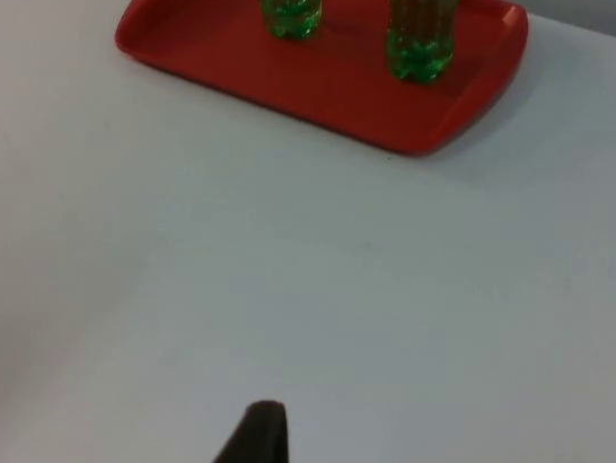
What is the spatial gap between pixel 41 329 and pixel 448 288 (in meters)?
0.285

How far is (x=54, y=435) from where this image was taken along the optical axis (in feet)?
1.388

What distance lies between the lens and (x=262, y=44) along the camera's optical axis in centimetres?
69.9

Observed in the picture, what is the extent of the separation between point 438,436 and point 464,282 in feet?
0.403

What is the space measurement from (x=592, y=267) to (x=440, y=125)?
0.181m

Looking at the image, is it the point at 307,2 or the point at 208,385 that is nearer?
the point at 208,385

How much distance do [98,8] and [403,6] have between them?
1.136 ft

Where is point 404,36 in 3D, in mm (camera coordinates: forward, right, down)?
(627, 87, -175)

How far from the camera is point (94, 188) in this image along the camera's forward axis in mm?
570

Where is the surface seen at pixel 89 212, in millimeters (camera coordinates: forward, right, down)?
(550, -173, -15)

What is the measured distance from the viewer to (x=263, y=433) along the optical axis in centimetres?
10.0

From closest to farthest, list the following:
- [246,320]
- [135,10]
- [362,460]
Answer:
[362,460], [246,320], [135,10]

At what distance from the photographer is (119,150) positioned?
601 mm

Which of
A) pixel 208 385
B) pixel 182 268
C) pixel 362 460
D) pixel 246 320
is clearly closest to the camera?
pixel 362 460

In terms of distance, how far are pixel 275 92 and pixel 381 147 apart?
0.121 meters

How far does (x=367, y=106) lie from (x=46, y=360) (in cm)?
34.5

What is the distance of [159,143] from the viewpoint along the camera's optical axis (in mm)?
605

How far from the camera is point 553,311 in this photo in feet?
1.556

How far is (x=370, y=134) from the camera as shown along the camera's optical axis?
595mm

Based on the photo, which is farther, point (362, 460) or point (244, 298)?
point (244, 298)

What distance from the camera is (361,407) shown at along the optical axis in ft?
1.407

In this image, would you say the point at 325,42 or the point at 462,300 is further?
the point at 325,42

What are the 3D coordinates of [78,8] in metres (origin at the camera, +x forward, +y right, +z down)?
(0.761, -0.247, -0.240)
